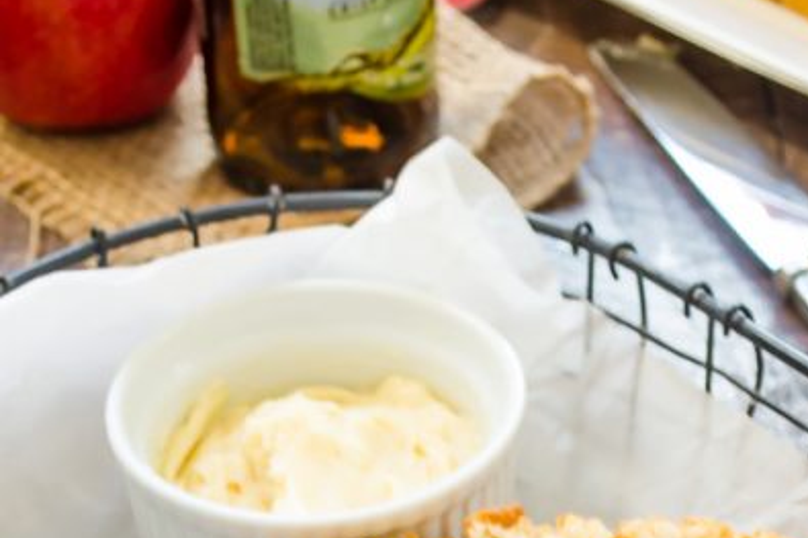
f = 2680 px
1. how far away is the white ramekin from the camera in this shot
54.7 centimetres
2. What distance is point column 467, row 215 from the camera at?
55.6 centimetres
3. For this image, determine the depth of point column 205, row 520.
50.4 centimetres
4. Is point column 39, row 142 less than 49 centimetres out from the lens?
no
5. How much distance lies between the white ramekin @ column 287, row 359 and point column 467, row 215, point to point?
4.9 centimetres
6. How far off is point column 13, row 60 from point column 39, row 142?
2.7 centimetres
7. please estimate depth for point column 13, row 60
64.9 centimetres
